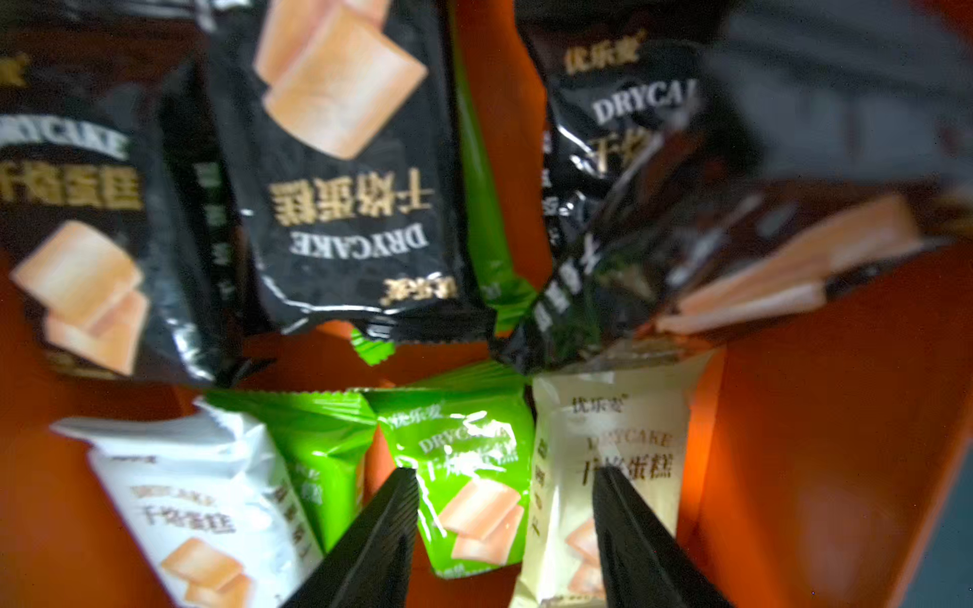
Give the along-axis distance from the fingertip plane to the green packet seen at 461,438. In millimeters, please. around 14 mm
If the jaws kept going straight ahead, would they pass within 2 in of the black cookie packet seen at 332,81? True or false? false
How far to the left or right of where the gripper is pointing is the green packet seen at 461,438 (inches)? left: 0.5 in
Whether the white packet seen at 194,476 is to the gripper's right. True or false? false
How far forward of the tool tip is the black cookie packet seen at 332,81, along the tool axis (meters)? around 0.013 m
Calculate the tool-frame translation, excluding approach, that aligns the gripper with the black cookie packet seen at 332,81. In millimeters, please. left: 35 mm, up: 93 mm
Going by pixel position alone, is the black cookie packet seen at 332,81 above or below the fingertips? above
